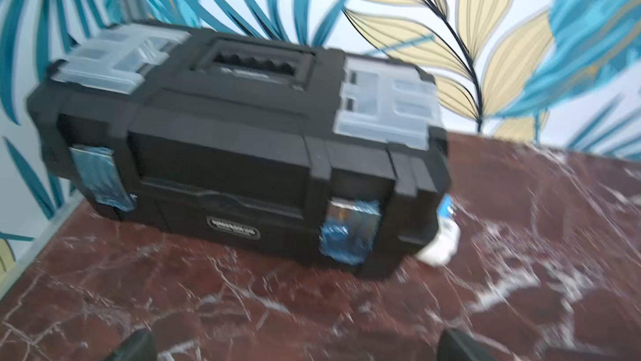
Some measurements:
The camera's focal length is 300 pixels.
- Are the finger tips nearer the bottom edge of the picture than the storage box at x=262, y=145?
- yes
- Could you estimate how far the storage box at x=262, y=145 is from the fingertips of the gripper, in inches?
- 6.9 inches
